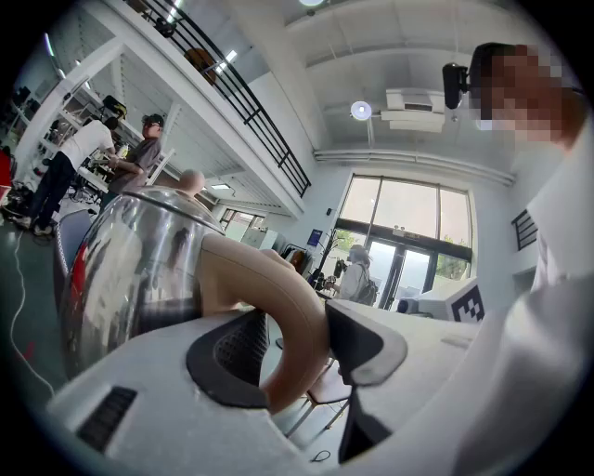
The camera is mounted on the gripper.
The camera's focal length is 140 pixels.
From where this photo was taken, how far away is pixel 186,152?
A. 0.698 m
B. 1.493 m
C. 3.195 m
C
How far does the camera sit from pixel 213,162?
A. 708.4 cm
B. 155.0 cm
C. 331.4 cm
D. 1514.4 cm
C
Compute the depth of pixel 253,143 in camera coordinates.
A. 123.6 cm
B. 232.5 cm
B
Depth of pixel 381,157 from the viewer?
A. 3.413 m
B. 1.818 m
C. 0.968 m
A
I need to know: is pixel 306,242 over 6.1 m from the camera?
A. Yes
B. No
B
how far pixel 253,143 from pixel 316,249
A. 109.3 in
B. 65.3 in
A
